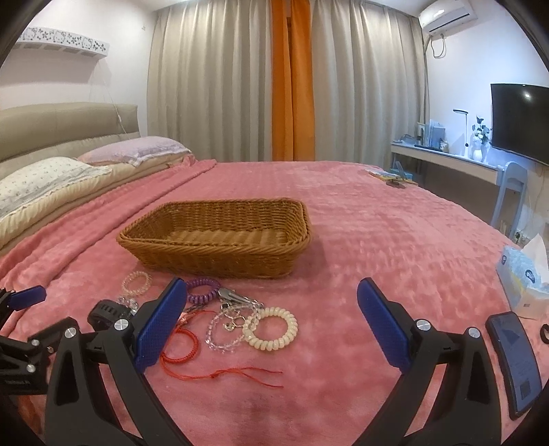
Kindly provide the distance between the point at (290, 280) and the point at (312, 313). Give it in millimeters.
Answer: Between the point at (290, 280) and the point at (312, 313), the distance is 62 millimeters.
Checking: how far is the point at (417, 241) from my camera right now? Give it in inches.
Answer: The z-distance from the camera to the point at (417, 241) is 13.4 inches.
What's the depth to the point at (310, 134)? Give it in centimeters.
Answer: In this image, the depth of the point at (310, 134) is roughly 190.3 centimeters.
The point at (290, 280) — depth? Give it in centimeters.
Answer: The estimated depth of the point at (290, 280) from the camera is 26.5 centimeters.
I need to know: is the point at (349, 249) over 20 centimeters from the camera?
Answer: Yes
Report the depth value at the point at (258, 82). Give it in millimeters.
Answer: Seen from the camera, the point at (258, 82) lies at a depth of 1693 millimeters.
